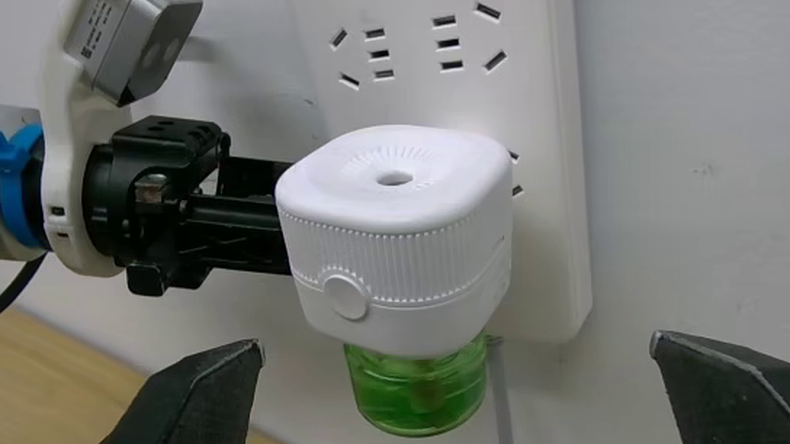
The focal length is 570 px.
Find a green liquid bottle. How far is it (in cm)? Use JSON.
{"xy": [408, 396], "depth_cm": 17.0}
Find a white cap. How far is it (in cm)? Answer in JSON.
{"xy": [397, 215], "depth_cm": 12.6}
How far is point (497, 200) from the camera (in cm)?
14.6
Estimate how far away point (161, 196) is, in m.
0.187
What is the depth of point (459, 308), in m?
0.141
